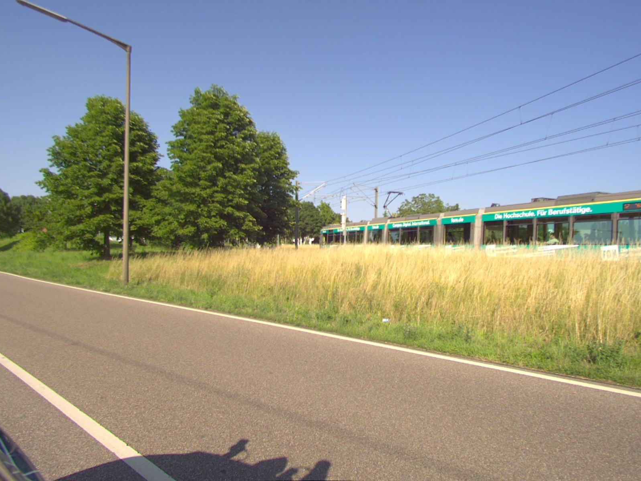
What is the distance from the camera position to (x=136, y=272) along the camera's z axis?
16618 mm

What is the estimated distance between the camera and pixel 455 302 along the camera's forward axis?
25.5 feet

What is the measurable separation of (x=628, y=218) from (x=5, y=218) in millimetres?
90370

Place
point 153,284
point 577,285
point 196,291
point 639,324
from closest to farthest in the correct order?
point 639,324, point 577,285, point 196,291, point 153,284

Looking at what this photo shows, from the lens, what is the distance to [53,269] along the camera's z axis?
22770 millimetres

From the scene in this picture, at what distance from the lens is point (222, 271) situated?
13.3 metres

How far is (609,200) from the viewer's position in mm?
16155

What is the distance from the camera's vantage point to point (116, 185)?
85.0ft

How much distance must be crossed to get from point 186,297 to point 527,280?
27.4 ft

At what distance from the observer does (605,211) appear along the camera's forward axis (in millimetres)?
16215

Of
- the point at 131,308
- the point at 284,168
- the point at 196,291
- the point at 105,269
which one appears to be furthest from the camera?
the point at 284,168

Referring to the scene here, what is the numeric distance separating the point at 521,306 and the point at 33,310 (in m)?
10.7

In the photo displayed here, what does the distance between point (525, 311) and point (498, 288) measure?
3.83 feet

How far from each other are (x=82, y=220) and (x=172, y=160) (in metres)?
6.92

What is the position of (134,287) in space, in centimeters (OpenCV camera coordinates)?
(-655, 162, 1395)

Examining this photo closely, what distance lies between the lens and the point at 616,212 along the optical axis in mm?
15813

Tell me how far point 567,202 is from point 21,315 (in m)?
20.0

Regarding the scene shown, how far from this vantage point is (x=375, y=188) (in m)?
41.8

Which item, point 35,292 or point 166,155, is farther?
point 166,155

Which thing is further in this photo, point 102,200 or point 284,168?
point 284,168

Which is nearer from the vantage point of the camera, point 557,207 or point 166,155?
point 557,207

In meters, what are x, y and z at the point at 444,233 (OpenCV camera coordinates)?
(7.76, -0.43, 25.06)

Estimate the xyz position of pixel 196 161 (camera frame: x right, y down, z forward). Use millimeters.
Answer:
(-7128, -4426, 22939)
